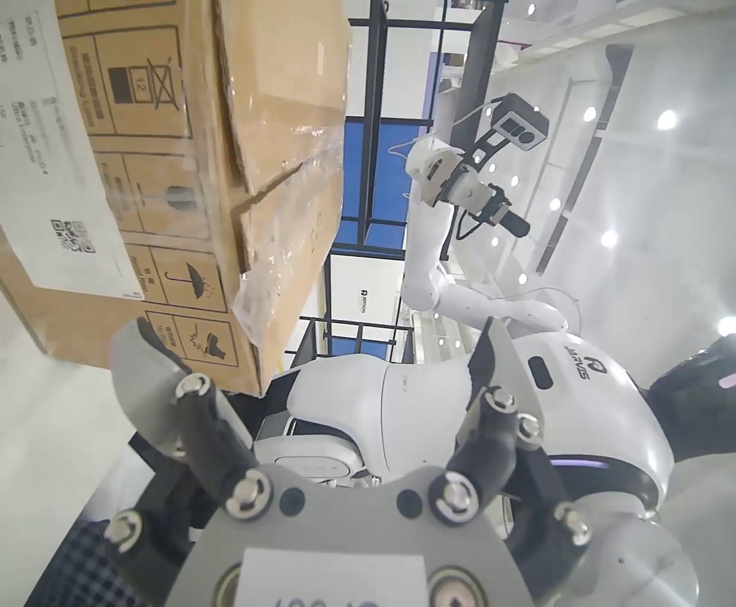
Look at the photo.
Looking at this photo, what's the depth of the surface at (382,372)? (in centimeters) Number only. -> 55.6
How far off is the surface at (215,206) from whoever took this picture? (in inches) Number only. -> 4.3
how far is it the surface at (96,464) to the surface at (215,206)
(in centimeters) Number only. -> 28.5
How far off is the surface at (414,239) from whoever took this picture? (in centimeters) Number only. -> 58.4
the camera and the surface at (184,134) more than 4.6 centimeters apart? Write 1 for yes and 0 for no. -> 1
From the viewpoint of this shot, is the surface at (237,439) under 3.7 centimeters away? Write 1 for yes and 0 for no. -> 0
